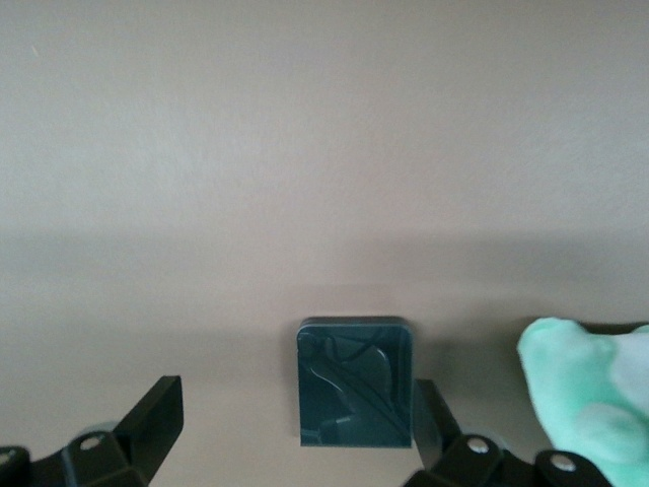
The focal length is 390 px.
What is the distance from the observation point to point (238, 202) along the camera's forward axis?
0.824 feet

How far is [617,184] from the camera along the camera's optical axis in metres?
0.232

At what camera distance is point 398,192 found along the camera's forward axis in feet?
0.797

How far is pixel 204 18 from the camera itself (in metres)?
0.241

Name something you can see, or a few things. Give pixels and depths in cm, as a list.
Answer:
- phone [355, 379]: 24.3 cm

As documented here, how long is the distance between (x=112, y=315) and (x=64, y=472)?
18.8 centimetres

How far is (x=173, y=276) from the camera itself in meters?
0.260

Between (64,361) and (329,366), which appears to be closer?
(329,366)

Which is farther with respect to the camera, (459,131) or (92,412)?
(92,412)

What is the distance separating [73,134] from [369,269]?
213 mm

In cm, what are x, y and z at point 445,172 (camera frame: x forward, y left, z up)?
(23.9, -7.2, 4.4)

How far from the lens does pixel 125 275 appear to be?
0.262 metres

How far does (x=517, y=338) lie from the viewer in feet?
0.809

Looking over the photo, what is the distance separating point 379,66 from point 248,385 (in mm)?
221

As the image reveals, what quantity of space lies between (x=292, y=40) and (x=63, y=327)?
0.807 feet

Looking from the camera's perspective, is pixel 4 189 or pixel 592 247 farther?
pixel 4 189

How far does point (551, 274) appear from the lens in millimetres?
241

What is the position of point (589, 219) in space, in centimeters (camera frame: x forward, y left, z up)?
(23.5, -15.9, 1.5)
